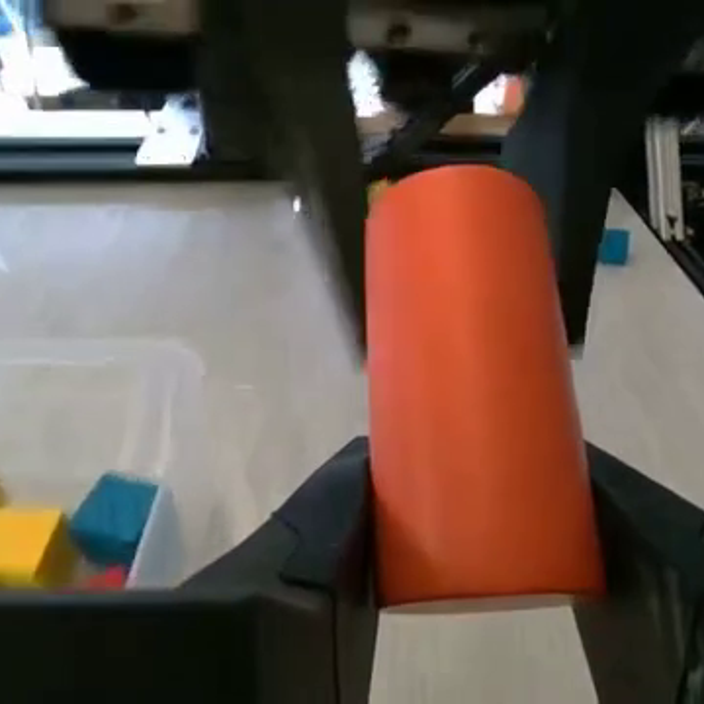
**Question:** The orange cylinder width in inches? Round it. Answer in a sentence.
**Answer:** Side to side, the width of the orange cylinder is about 1 in.

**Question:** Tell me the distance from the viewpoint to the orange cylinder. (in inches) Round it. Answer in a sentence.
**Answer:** From where the picture was taken, the orange cylinder is about 3 in away.

